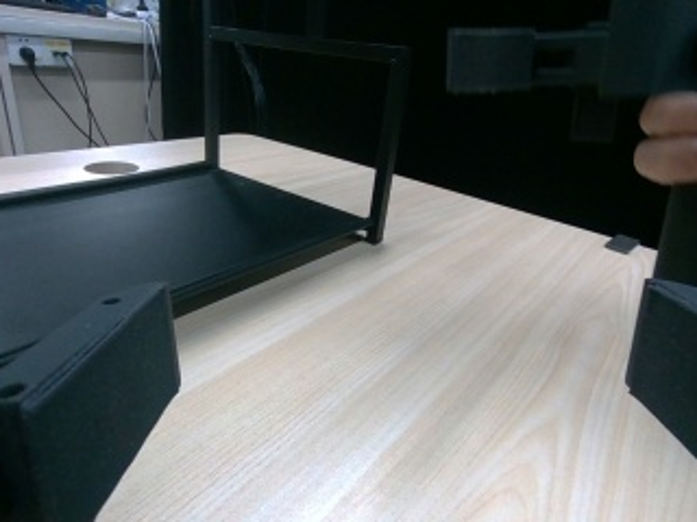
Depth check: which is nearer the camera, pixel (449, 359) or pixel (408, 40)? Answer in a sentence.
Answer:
Comparing how far pixel (449, 359) and pixel (408, 40) are from the camera, the nearer is pixel (449, 359).
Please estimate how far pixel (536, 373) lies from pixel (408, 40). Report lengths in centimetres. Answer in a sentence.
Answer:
The distance from pixel (536, 373) to pixel (408, 40) is 100.0 cm.
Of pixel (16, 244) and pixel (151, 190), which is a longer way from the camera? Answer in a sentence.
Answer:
Of pixel (16, 244) and pixel (151, 190), the one with the larger depth is pixel (151, 190).
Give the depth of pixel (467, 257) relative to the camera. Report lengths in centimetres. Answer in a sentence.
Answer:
In this image, the depth of pixel (467, 257) is roughly 36.6 cm.
